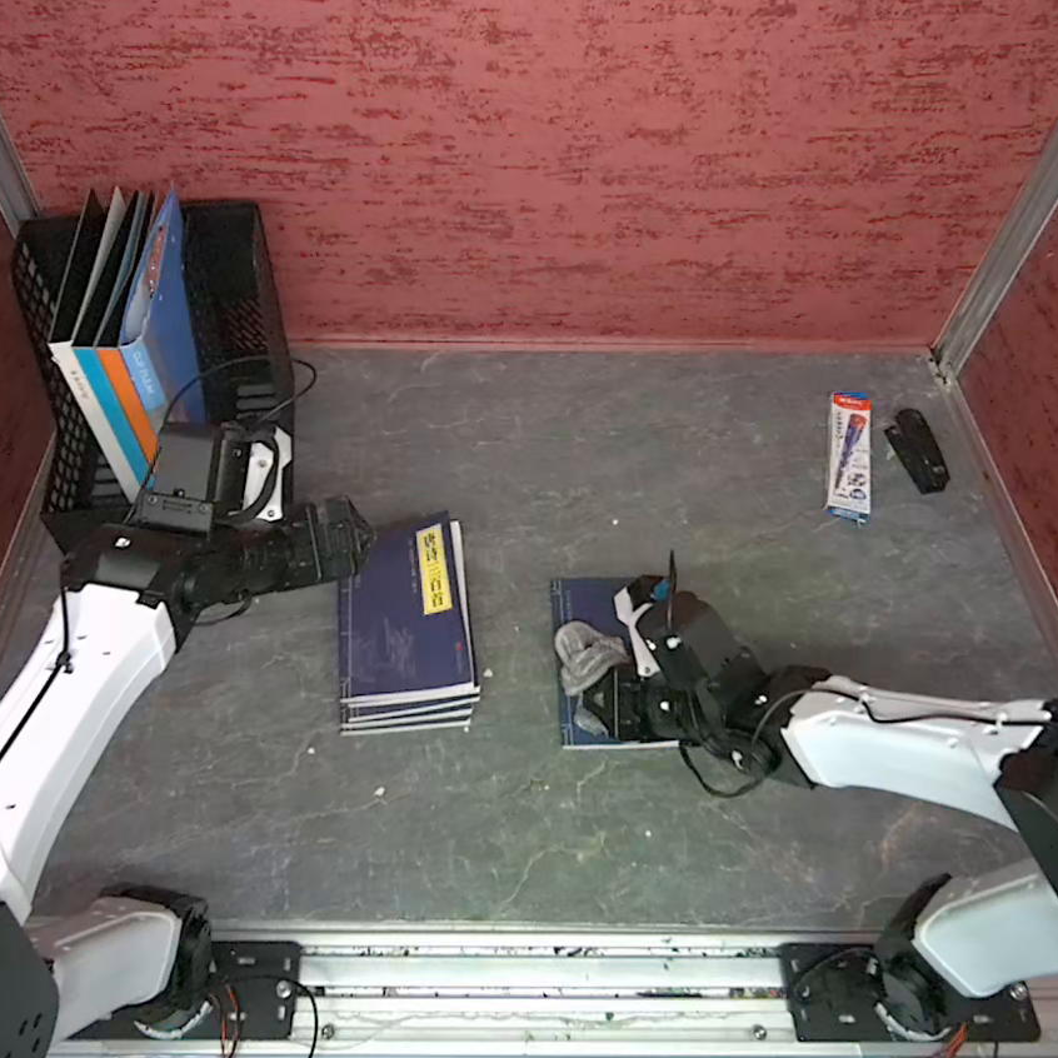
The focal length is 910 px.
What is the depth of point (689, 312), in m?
1.21
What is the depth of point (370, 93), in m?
0.97
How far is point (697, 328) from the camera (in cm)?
124.3
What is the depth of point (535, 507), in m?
1.07
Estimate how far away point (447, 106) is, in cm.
97.9
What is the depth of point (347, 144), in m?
1.02
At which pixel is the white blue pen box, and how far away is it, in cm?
(848, 410), 115.6 cm
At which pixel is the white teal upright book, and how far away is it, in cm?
(89, 350), 80.2 cm
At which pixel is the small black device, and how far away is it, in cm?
(909, 437), 109.7 cm
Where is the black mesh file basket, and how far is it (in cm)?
(249, 347), 115.8 cm
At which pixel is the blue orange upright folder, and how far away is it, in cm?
(163, 335), 83.6 cm
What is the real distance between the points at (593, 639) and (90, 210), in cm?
68.3
